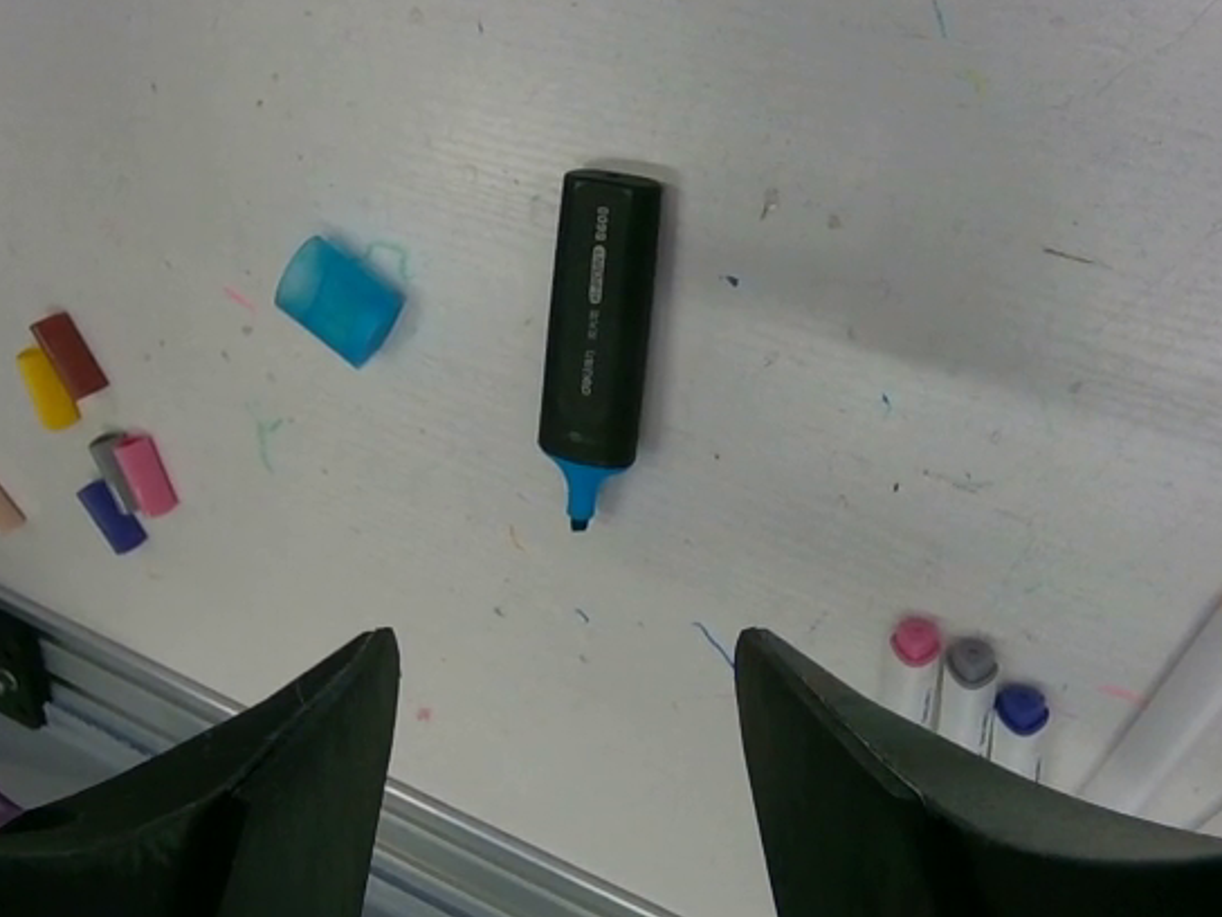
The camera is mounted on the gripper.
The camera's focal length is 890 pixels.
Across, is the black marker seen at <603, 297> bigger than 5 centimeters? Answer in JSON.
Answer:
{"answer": false}
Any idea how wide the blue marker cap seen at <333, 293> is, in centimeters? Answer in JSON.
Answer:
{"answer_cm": 3.3}
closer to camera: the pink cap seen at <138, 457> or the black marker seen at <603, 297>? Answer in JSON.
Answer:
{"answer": "black marker"}
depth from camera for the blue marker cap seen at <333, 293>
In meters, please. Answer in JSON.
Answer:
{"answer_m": 0.248}
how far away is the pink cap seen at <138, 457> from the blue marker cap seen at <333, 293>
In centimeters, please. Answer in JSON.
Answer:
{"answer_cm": 13.0}
